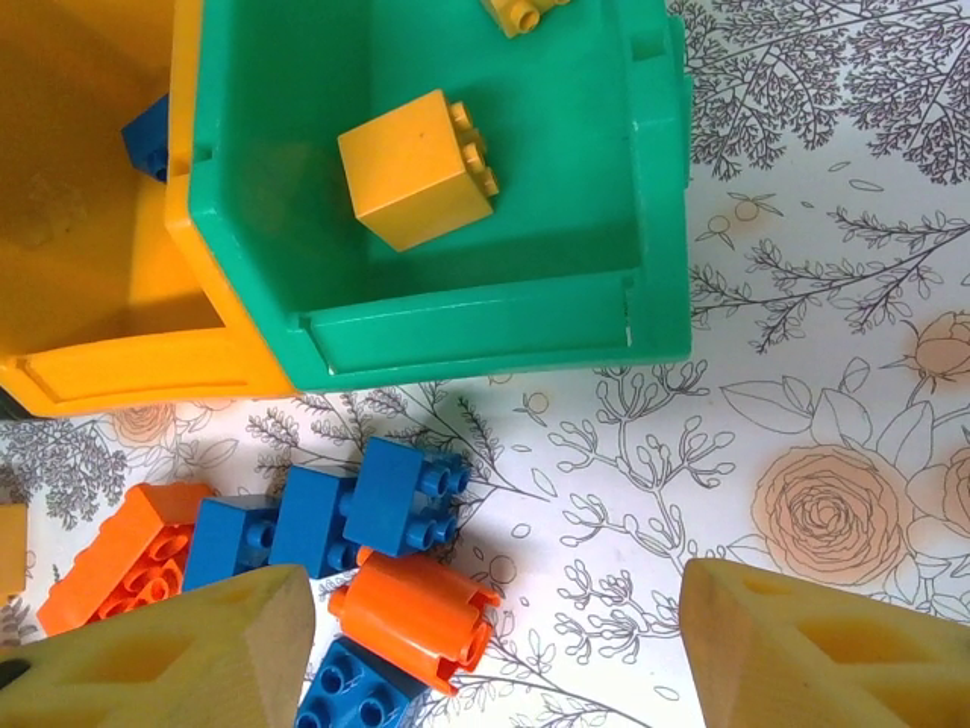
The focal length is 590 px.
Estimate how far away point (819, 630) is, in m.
0.071
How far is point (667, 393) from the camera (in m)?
0.183
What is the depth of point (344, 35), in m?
0.217
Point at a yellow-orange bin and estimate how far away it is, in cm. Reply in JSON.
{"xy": [123, 314], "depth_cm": 25.5}
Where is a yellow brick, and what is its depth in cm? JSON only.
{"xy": [419, 175], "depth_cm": 18.2}
